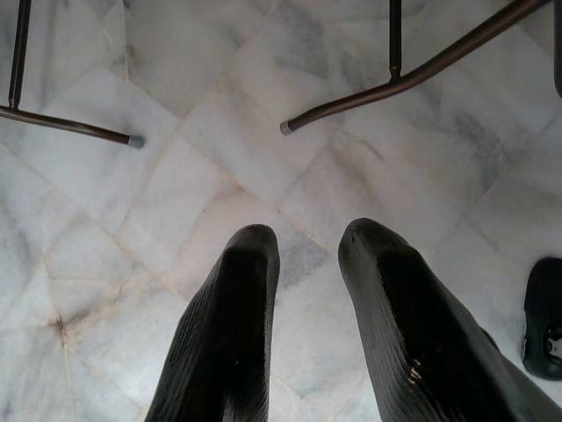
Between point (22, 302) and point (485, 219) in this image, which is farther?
point (22, 302)

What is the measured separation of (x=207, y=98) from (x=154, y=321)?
1.518ft

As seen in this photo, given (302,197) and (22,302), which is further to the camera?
(22,302)

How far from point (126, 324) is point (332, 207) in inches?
18.66

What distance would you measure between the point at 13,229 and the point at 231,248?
93.0 centimetres

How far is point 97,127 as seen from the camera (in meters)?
0.701

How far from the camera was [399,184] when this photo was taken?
64.6cm

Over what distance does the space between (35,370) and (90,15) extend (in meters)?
0.804

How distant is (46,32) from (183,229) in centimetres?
61.2

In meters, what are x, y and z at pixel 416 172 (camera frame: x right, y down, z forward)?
(0.239, -0.067, 0.644)

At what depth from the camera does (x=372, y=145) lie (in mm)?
660

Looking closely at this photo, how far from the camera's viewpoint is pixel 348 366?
2.053ft

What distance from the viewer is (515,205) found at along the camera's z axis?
61.1 cm

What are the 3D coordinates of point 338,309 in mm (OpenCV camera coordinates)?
(97, 179, 638)

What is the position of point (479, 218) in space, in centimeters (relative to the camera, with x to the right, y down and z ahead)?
(33.9, 1.5, 61.8)

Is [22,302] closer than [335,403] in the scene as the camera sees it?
No

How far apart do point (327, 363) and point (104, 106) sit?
2.338ft

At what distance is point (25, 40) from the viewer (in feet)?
2.349

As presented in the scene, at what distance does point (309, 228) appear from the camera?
0.665 meters

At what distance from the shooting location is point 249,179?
69.4 cm

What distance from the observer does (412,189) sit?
642mm
